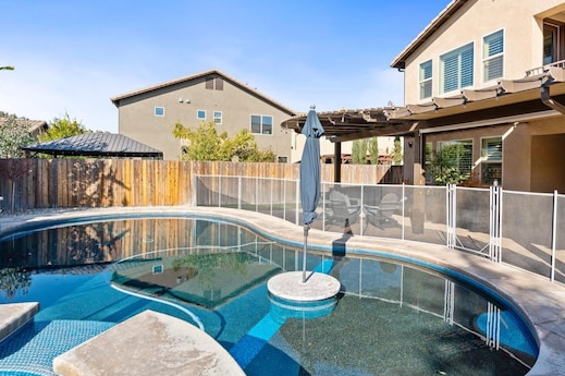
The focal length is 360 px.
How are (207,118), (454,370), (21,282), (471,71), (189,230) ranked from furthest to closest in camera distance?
(207,118) > (189,230) > (471,71) > (21,282) > (454,370)

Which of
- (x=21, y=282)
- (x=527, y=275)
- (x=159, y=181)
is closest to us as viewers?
(x=527, y=275)

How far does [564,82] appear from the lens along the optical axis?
5.10 m

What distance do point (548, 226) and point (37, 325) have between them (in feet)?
26.0

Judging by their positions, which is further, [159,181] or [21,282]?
[159,181]

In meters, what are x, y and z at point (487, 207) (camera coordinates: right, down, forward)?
(4.22, 0.40, 7.17)

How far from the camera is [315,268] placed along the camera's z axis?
25.0 feet

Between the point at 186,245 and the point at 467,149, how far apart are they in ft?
30.8

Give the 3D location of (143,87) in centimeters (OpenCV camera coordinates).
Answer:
(-843, -610, 2171)

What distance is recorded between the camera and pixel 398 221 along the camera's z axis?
30.9 feet

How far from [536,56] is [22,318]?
1131cm

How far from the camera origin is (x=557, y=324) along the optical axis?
4.19 metres

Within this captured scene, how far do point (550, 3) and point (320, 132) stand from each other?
694 centimetres

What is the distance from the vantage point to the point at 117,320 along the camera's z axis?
210 inches

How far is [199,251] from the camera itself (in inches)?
373

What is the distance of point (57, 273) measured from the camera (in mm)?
7814

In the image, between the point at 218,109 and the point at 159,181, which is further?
the point at 218,109

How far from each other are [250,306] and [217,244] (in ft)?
15.1

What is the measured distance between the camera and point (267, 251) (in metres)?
9.23

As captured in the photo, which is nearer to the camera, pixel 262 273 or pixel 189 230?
pixel 262 273

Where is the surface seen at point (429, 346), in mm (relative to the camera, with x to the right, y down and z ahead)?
(1840, 1967, 4446)

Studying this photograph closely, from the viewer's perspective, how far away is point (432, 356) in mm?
4184

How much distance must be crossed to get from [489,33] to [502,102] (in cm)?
385
